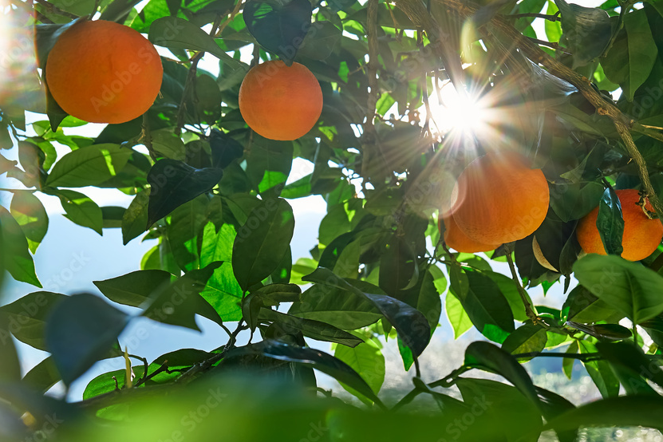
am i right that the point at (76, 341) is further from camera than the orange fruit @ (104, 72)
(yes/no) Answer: no
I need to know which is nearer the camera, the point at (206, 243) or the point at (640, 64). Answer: the point at (640, 64)
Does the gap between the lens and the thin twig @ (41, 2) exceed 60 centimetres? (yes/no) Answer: no
